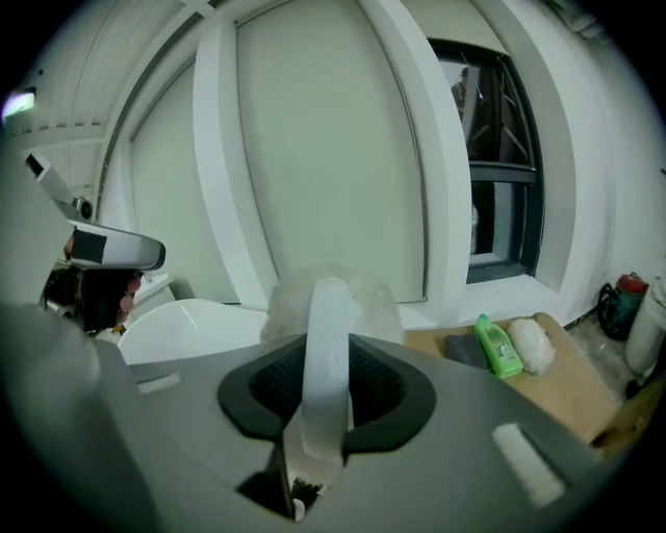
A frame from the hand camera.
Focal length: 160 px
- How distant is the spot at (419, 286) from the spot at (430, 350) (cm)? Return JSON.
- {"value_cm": 37.1}
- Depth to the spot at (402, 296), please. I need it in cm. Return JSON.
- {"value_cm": 74.5}
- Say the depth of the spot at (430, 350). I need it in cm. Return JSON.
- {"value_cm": 39.2}
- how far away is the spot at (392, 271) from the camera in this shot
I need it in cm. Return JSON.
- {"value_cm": 71.1}
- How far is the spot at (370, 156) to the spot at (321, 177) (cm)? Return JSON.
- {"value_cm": 22.6}
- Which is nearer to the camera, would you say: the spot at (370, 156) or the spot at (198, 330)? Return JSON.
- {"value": "spot at (370, 156)"}
